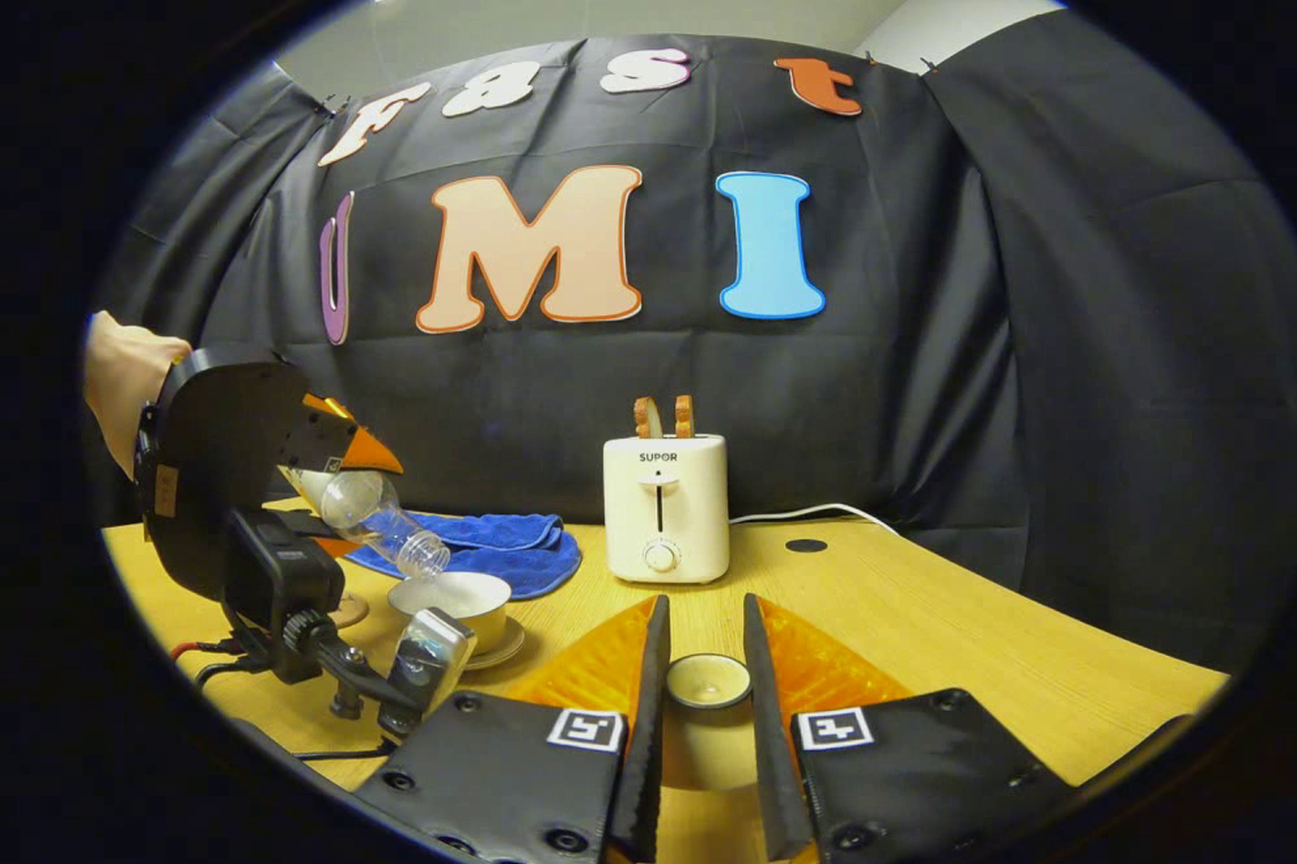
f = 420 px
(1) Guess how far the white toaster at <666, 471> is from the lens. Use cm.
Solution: The camera is 40.4 cm from the white toaster at <666, 471>.
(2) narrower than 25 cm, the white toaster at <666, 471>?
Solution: Yes.
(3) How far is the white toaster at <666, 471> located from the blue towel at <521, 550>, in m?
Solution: Approximately 0.233 m.
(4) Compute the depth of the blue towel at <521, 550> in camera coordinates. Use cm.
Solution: 45.4 cm from the camera.
